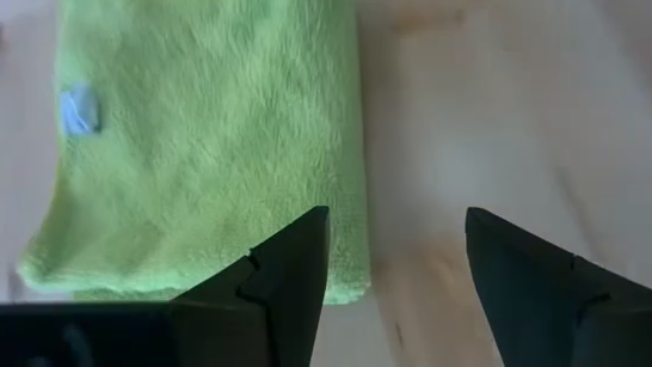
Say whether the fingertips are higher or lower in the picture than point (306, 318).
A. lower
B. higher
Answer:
B
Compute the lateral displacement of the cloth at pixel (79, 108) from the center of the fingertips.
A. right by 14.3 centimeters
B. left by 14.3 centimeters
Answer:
B
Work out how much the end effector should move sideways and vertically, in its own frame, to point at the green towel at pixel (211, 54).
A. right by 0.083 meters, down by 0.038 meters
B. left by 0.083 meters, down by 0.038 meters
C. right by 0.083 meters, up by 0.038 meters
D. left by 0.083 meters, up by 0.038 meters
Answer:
D
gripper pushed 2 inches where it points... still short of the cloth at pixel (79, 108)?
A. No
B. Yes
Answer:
B
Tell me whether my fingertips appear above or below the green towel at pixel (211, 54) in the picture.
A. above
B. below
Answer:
B
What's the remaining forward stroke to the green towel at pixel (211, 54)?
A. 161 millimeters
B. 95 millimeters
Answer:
B
